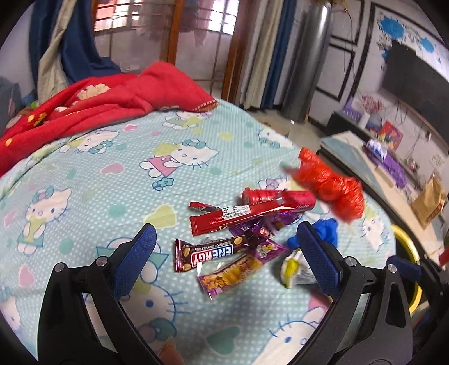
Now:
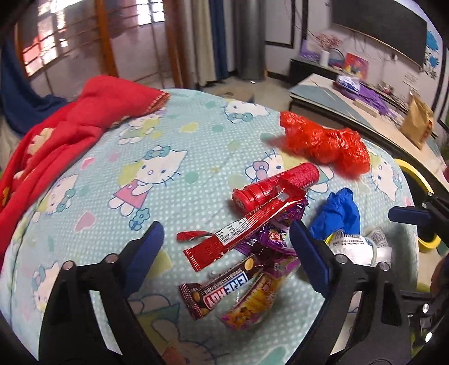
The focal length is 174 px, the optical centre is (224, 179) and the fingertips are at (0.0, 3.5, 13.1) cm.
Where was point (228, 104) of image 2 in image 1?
[264, 129]
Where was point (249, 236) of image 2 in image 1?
[245, 222]
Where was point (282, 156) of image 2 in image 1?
[291, 182]
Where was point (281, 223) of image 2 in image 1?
[273, 224]
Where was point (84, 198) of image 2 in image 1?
[119, 152]
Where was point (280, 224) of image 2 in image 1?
[271, 225]
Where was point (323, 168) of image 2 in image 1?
[322, 203]
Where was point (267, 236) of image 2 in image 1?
[259, 229]
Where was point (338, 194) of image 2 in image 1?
[325, 220]
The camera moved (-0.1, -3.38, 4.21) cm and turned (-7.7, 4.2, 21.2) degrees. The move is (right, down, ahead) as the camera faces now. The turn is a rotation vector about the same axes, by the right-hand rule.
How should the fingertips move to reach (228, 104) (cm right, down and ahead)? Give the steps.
Match in image 1: (264, 129)
Lens distortion: too large to triangulate
Depth ~ 32.1 cm
Right of the camera ~ 0.9 cm
Down from the camera ~ -14.9 cm
From the fingertips = (right, down, depth) - fingertips = (0.9, -14.9, 32.1) - (0.0, 3.5, 13.1) = (0.9, -18.4, 19.0) cm
Between the fingers? no
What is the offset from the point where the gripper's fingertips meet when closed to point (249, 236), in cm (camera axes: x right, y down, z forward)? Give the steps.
Match in image 1: (245, 222)
Lens distortion: small
With the camera's turn undone = (245, 222) rotated by (7.7, -4.2, -21.2) degrees = (242, 190)
Disparity in y = 190 - 236 = -46 px
Pixels from centre = 190 - 179 = 11 px
Depth = (focal length * move down - pixels from centre * move ahead) / disparity = (174 * (-3.38) - 11 * 4.21) / (-46) = (-588.12 - 46.31) / (-46) = -634.43 / (-46) = 13.8 cm
Right of the camera ~ 2.1 cm
Down from the camera ~ 4.8 cm
From the fingertips = (right, down, depth) - fingertips = (2.1, 4.8, 13.8) - (0.0, 3.5, 13.1) = (2.1, 1.3, 0.7) cm
Between the fingers? maybe
